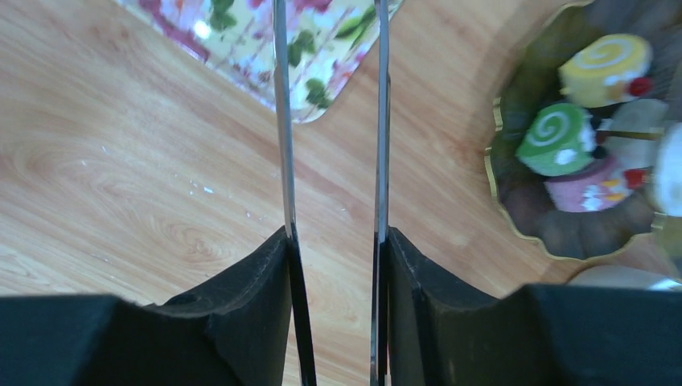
Is the horizontal gap from the green roll to the left edge bigger than half the image width?
1) yes
2) no
1

Swinging the camera to the right, is the green roll lost from view later or earlier than the middle of the current shot?
1) later
2) earlier
1

